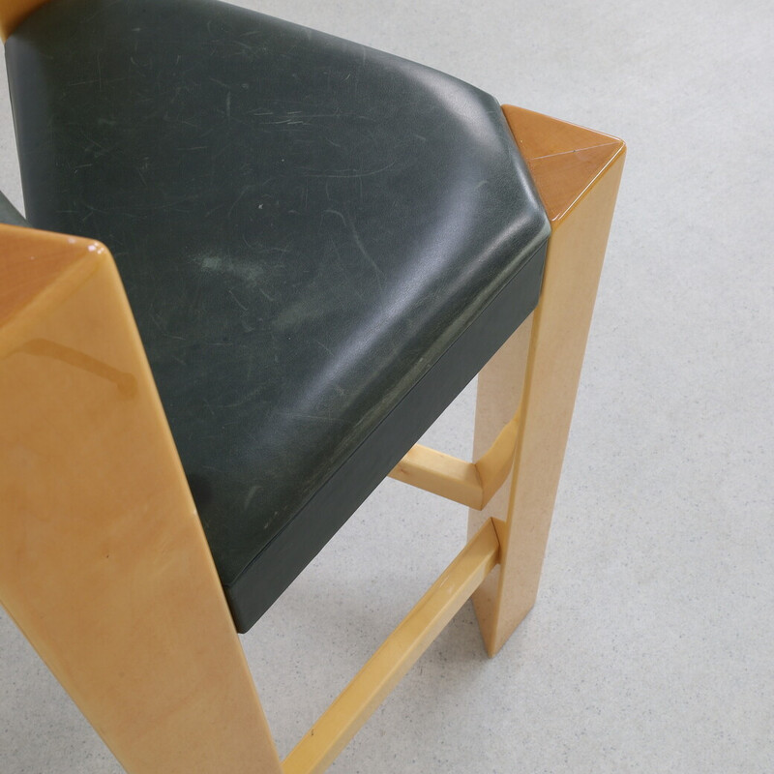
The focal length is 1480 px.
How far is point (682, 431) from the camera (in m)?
1.501
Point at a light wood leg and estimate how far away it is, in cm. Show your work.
Pixel: (547, 362)
Edge pixels: (492, 652), (578, 130)
Size in pixels = √((578 − 492)² + (652 − 130)²) = 529 px
Physical size ≈ 38.0 cm
Depth = focal length × physical size ÷ size in pixels = 1480 × 38.0 ÷ 529 = 106.3 cm
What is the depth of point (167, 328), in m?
0.897
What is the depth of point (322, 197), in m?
0.947
